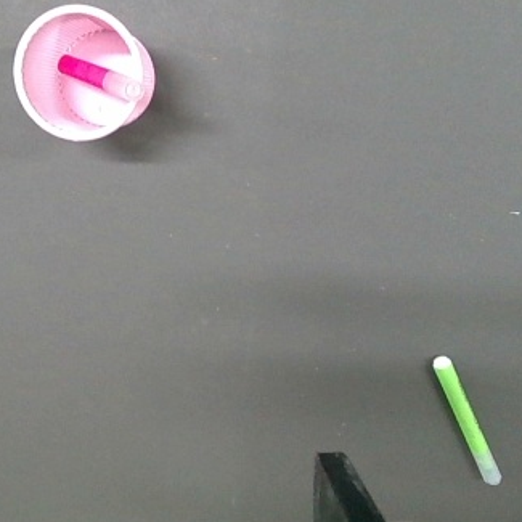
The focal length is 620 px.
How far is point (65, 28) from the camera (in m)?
0.457
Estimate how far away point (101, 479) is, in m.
0.610
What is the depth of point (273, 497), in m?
0.596
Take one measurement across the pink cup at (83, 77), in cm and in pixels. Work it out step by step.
Actual span ≈ 9.4 cm
Endpoints: (31, 24), (128, 122)
Span in pixels = √((128 − 31)² + (122 − 24)²) = 138 px
